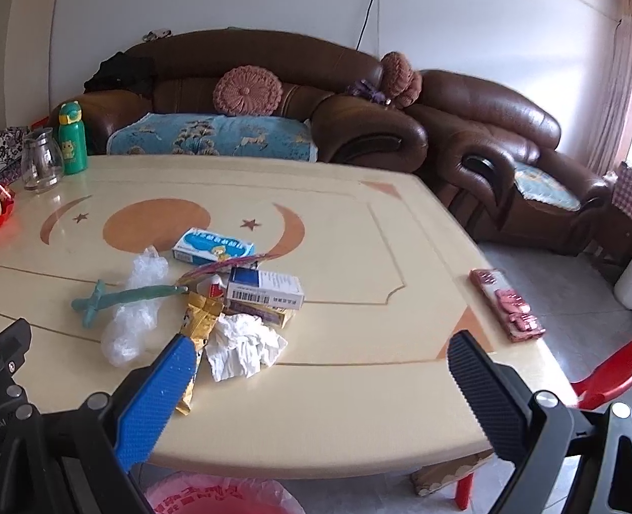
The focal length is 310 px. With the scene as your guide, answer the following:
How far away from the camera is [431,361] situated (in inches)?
13.68

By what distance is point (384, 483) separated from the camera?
58.0 cm

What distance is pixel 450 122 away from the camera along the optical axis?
1340mm

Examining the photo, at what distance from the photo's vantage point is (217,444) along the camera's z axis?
23.6cm

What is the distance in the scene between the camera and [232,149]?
1147mm

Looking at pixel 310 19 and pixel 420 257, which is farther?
pixel 310 19

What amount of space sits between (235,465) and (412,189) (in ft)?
2.52

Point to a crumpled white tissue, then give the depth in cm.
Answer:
(243, 343), 29.3 cm

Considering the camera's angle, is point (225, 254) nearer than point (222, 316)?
No

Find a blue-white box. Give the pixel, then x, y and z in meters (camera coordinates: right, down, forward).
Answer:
(213,245), at (-0.152, -0.017, 0.443)

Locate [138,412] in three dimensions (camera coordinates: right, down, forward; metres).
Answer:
(-0.051, 0.045, 0.071)

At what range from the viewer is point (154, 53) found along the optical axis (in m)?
1.38

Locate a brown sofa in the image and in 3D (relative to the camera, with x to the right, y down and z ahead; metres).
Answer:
[303,102], at (-0.073, -0.839, 1.542)

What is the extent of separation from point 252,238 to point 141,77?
1552 millimetres

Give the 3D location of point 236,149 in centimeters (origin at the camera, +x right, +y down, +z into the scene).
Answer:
(-31.4, -42.0, 114.6)

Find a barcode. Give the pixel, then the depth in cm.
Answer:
(263, 287), 33.3 cm

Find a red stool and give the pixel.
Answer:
(606, 378)

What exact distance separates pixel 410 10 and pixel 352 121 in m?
1.22

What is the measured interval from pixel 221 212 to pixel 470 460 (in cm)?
64.9

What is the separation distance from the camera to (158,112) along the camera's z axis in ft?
4.78

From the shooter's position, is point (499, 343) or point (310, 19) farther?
point (310, 19)

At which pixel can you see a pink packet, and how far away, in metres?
(507,303), 0.430 metres

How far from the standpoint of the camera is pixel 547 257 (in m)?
1.64
